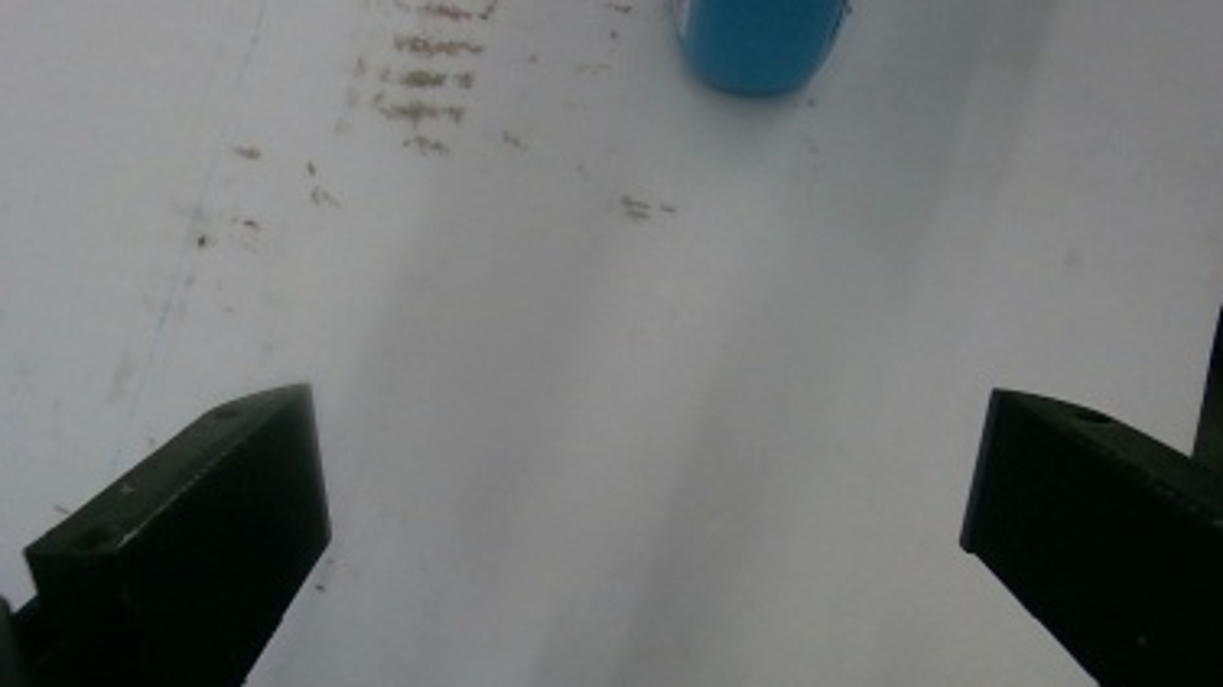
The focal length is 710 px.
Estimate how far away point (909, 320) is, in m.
0.200
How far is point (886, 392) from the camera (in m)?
0.198
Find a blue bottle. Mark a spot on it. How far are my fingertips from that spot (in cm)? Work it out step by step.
Where the fingertips would meet: at (633, 438), depth ≈ 11.4 cm
Blue bottle: at (756, 40), depth ≈ 18.7 cm
Forward = object depth − fingertip depth = 18.7 − 11.4 = 7.3 cm
Right of the fingertips ≈ 3.9 cm
Down from the fingertips ≈ -10.1 cm
Straight-line distance = √(forward² + right² + down²) = √(7.3² + 3.9² + (-10.1)²) = 13.1 cm
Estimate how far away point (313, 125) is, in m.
0.224
